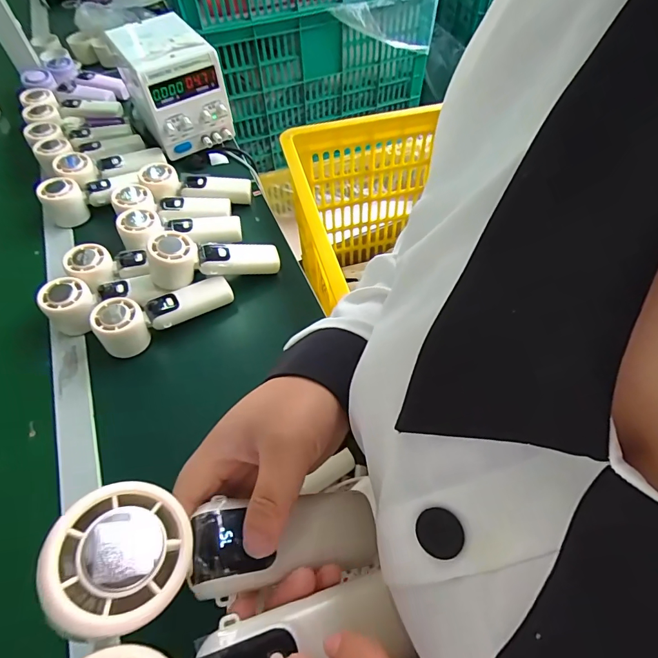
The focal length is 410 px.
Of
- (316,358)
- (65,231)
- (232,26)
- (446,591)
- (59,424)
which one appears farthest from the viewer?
(232,26)

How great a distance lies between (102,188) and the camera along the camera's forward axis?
63.5cm

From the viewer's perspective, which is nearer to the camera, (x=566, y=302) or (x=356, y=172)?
(x=566, y=302)

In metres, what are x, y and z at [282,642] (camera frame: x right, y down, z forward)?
(-0.020, 0.133, 0.173)

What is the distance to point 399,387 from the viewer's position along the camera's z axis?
0.579ft

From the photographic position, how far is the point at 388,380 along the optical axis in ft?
0.602

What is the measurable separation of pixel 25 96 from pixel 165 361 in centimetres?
63.5

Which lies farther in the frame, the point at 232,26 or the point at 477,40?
the point at 232,26

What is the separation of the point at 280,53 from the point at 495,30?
1.029 meters

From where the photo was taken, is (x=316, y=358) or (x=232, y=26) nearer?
(x=316, y=358)

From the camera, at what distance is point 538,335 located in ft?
0.445

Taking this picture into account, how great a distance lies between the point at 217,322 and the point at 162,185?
0.787ft

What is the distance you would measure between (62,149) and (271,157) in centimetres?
64.4

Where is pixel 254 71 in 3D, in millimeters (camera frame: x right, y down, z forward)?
(-187, -644, 1021)

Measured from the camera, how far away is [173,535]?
181 mm

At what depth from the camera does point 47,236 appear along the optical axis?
0.639 meters

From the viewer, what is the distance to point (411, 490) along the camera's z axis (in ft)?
0.561

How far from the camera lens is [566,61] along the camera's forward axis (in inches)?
6.02

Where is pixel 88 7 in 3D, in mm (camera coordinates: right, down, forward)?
(-533, -713, 904)

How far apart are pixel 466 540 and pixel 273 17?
1150 millimetres

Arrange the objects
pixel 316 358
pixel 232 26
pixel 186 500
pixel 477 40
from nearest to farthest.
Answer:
1. pixel 477 40
2. pixel 186 500
3. pixel 316 358
4. pixel 232 26

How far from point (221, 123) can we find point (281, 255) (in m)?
0.306

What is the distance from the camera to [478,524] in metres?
0.155
